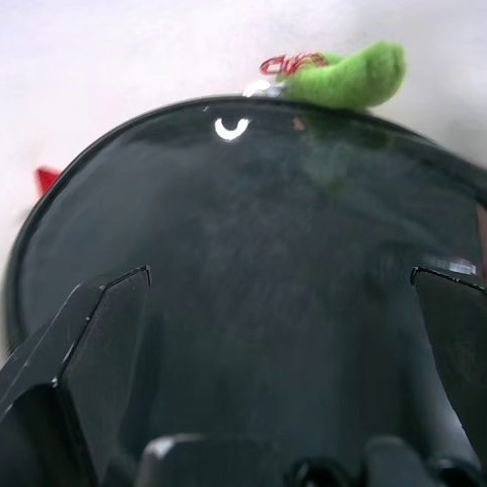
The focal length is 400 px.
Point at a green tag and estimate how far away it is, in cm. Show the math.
Position in the image: (352, 73)
Endpoints: (242, 93), (404, 71)
Size in the image = √((404 − 242)² + (93 − 71)²) = 163 px
Actual size ≈ 8.1 cm
Depth = focal length × actual size ÷ size in the image = 400 × 8.1 ÷ 163 = 19.9 cm
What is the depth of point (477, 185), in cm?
15.2
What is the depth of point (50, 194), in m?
0.15
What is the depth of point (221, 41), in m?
0.25
